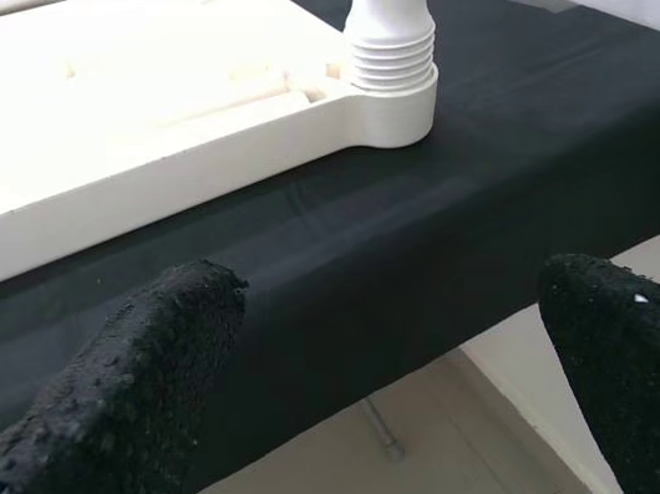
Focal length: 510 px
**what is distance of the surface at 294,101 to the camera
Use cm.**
25.6 centimetres.

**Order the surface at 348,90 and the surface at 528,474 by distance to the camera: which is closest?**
The surface at 348,90.

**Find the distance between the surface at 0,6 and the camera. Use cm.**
38.5 centimetres.

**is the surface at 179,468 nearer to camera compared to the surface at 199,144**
Yes.

